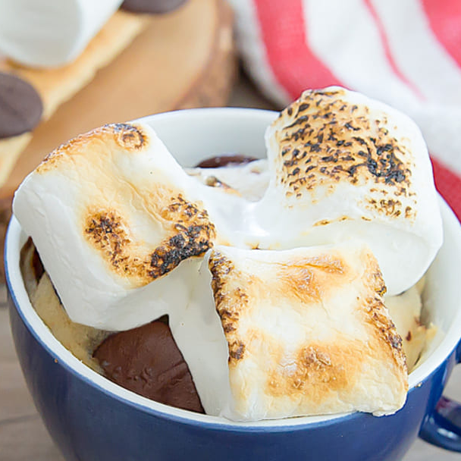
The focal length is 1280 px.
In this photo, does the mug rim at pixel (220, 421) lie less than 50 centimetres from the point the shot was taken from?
yes

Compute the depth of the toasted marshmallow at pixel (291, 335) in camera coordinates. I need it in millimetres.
240 millimetres

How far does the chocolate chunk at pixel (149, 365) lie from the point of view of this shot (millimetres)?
256 millimetres

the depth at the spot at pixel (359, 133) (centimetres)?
26.7 centimetres

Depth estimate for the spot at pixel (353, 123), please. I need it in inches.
10.6 inches

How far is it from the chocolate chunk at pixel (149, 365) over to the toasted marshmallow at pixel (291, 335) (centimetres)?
3.2 centimetres

